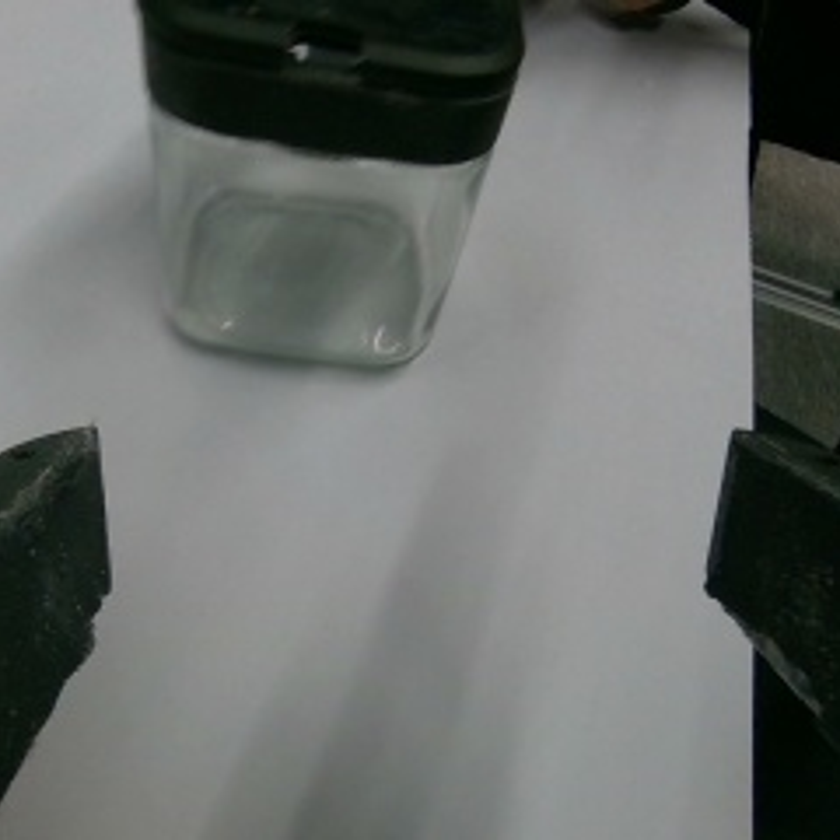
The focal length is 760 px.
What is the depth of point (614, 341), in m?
0.225
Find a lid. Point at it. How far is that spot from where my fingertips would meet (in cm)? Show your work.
Where the fingertips would meet: at (412, 463), depth ≈ 11.2 cm
Lid: at (341, 78), depth ≈ 13.6 cm
Ahead = object depth - fingertip depth = 13.6 - 11.2 = 2.4 cm
Right of the fingertips ≈ -1.0 cm
Down from the fingertips ≈ -6.8 cm
Straight-line distance = sqrt(ahead^2 + right^2 + down^2) = sqrt(2.4^2 + (-1.0)^2 + (-6.8)^2) = 7.3 cm
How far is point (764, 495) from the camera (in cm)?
8.6
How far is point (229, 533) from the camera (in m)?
0.171
